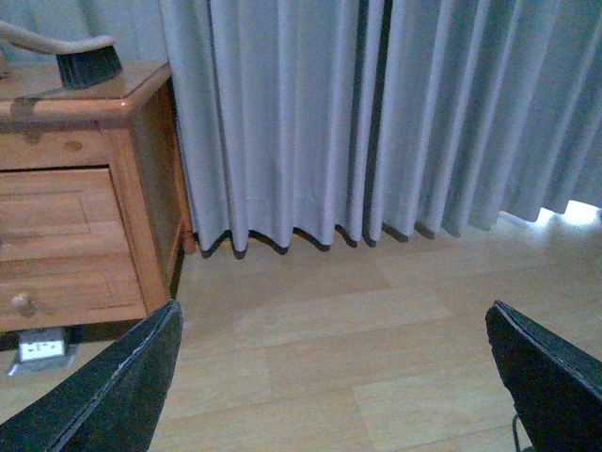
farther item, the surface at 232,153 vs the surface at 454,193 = The surface at 454,193.
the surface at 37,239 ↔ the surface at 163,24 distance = 0.480 metres.
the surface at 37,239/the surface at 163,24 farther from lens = The surface at 163,24.
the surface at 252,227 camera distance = 1.031 metres.
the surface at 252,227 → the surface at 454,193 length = 0.597 metres.
